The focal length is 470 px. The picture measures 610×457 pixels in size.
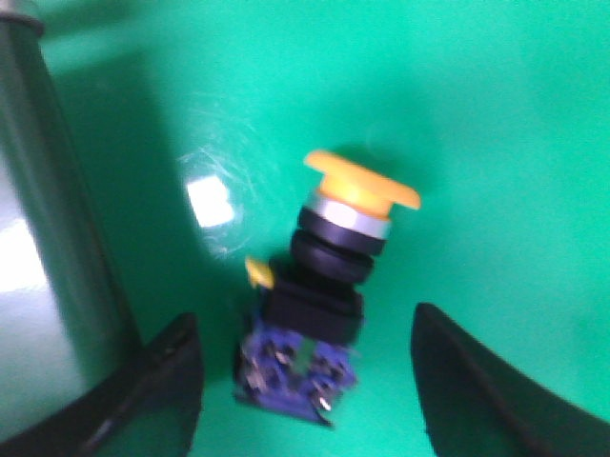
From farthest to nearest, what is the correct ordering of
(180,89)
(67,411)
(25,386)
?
(180,89)
(25,386)
(67,411)

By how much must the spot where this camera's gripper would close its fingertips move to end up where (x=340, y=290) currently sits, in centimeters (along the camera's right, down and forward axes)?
(0.9, -0.9, 3.1)

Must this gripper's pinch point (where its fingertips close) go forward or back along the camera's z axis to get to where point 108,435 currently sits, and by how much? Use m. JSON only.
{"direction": "back", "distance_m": 0.049}

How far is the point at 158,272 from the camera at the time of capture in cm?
16.7

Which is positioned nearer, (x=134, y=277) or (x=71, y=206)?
(x=71, y=206)

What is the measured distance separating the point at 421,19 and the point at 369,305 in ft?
0.341

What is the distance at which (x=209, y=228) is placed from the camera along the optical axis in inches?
6.57

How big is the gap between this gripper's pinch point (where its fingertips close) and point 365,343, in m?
0.064

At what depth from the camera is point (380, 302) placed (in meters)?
0.174

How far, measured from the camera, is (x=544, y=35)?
0.552ft

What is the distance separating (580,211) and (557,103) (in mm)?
41

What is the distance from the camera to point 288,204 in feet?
0.552

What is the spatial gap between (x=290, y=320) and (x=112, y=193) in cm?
7.6

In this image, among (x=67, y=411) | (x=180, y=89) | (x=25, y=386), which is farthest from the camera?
(x=180, y=89)

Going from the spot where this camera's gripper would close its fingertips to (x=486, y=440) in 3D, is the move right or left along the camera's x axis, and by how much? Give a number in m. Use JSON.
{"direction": "right", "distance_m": 0.027}

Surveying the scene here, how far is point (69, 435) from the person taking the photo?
6.7 cm

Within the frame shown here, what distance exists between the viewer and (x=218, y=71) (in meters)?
0.164

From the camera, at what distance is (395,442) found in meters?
0.180

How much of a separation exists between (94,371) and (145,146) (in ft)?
0.272

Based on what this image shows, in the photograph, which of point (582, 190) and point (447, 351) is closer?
point (447, 351)

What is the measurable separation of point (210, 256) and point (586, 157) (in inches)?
5.58

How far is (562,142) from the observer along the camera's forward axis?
17.2 centimetres

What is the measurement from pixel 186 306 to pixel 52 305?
0.227 ft

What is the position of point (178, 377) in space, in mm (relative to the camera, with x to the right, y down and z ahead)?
(-25, 33, 96)

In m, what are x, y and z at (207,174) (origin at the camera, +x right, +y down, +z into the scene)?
(-0.033, -0.015, 0.165)

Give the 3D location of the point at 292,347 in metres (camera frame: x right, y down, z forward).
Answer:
(-0.003, 0.040, 0.144)

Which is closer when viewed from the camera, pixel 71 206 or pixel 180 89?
pixel 71 206
